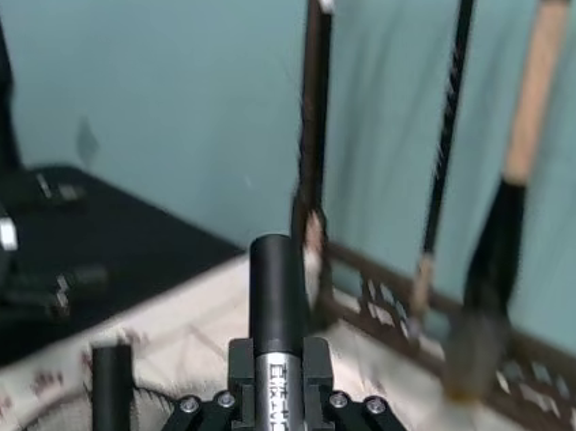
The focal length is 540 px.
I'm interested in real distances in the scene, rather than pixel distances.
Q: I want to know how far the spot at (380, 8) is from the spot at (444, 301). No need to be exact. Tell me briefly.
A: About 23 centimetres apart.
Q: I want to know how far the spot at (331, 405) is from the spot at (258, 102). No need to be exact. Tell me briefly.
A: About 43 centimetres apart.
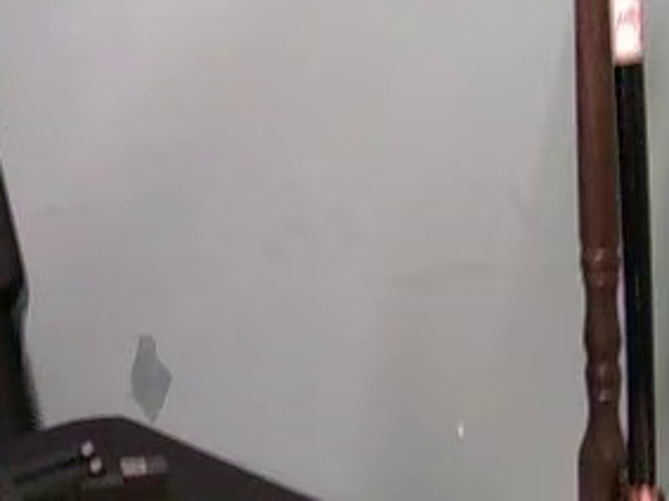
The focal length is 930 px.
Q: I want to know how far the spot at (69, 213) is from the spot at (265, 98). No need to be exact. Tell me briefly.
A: About 31 centimetres apart.
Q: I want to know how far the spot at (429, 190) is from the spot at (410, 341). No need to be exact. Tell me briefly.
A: About 9 centimetres apart.
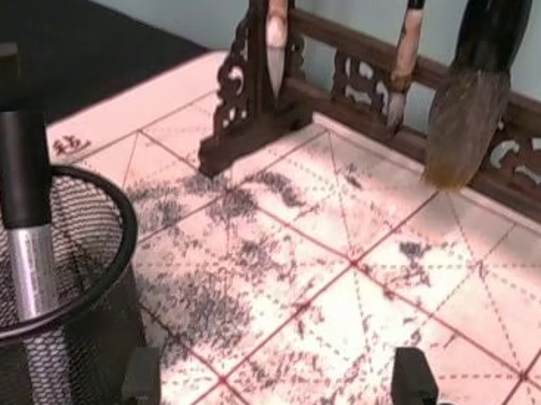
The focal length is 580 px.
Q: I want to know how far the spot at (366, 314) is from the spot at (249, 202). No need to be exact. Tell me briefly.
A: About 11 centimetres apart.
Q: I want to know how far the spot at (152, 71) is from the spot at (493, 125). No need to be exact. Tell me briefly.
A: About 33 centimetres apart.
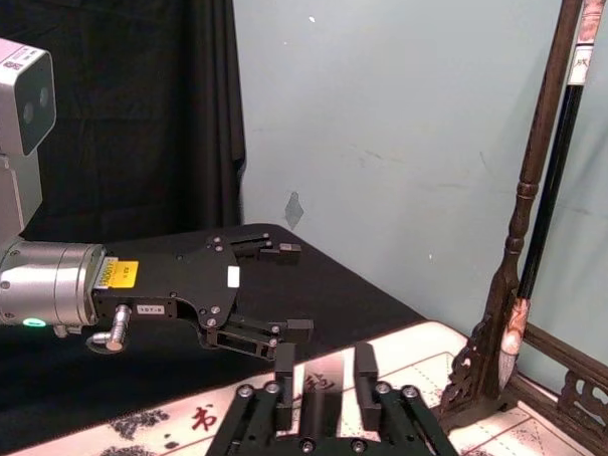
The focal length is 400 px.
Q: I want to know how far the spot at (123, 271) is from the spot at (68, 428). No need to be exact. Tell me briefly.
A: About 15 centimetres apart.
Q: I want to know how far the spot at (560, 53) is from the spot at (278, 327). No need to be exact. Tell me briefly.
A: About 24 centimetres apart.
